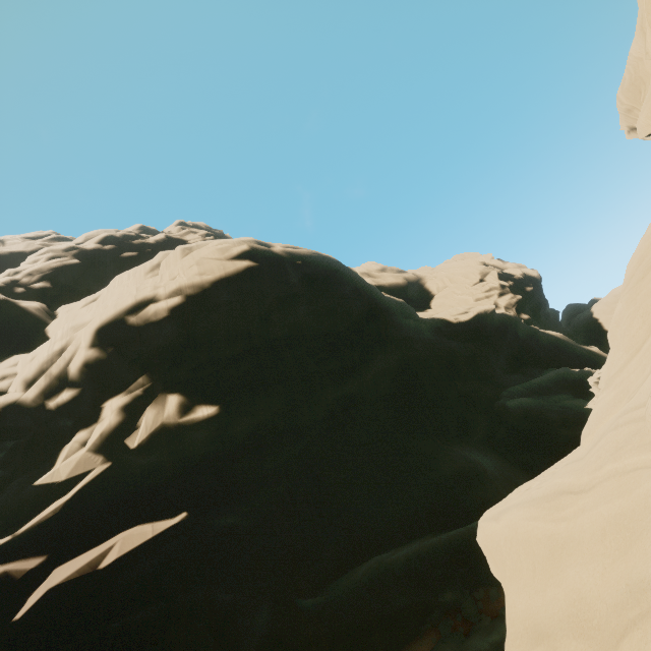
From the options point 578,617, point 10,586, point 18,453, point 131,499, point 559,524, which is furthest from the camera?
point 18,453

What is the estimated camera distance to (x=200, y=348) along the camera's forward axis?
24.7 m

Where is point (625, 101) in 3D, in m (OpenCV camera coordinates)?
(25.16, -18.84, 27.34)

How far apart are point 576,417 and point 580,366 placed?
23689 millimetres

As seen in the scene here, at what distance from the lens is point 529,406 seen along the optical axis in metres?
28.7

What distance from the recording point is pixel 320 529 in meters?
20.5

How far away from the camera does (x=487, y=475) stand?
80.6ft

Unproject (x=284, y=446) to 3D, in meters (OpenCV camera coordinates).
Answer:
(-2.85, 8.33, 22.50)

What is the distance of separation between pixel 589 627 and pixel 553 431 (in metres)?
27.7

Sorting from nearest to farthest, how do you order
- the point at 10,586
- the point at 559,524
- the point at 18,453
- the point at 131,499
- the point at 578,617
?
the point at 578,617 < the point at 559,524 < the point at 10,586 < the point at 131,499 < the point at 18,453

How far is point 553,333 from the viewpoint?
4859 centimetres

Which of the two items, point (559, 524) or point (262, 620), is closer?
point (559, 524)

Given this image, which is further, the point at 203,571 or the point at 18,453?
the point at 18,453

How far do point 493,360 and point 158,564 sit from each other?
40.3 metres

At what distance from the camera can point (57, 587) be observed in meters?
15.2

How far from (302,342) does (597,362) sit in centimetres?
4253

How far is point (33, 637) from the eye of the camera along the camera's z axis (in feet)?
48.1

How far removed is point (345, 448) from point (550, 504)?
1902 cm

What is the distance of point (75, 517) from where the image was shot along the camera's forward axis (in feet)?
61.2

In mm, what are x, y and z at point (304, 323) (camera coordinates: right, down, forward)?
(-2060, -151, 32156)

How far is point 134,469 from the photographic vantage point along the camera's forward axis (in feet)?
68.4

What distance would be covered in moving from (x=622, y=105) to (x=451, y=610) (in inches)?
1625
